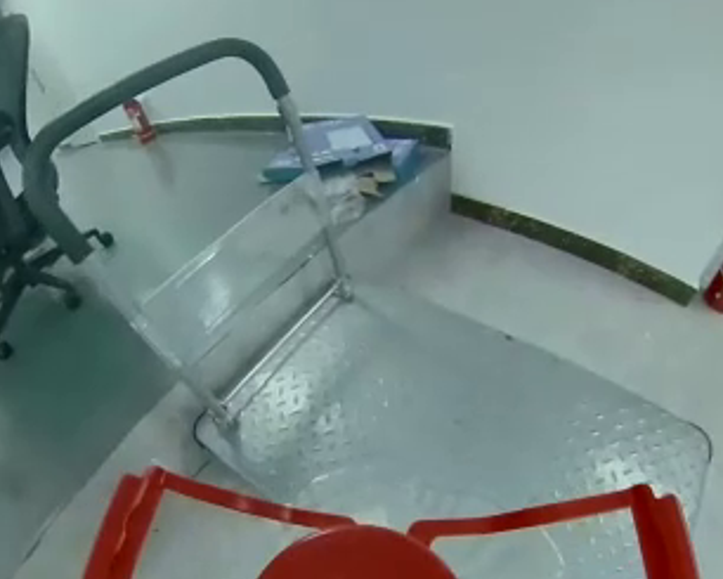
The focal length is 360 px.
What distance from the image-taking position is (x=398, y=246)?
1364mm

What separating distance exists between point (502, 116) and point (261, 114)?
127.1 centimetres

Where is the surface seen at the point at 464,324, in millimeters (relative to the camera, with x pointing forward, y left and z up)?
(887, -257, -81)

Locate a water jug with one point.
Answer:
(546, 511)

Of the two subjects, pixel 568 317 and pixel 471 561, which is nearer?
pixel 471 561

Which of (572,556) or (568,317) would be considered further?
(568,317)

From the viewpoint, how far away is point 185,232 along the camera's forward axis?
131.3 centimetres

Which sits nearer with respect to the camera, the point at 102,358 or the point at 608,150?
the point at 102,358

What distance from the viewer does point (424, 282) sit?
1301 millimetres

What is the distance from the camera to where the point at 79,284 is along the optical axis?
3.886 ft

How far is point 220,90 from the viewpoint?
2.01 metres

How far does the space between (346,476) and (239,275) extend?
451 mm

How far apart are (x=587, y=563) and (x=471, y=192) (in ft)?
4.55

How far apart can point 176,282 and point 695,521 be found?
3.559 feet

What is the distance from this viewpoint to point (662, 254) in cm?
111.1

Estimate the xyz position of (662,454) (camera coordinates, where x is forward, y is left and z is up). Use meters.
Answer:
(0.551, -0.632, -0.292)

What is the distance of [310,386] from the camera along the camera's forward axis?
0.80 m

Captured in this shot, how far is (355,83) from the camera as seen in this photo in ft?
5.05
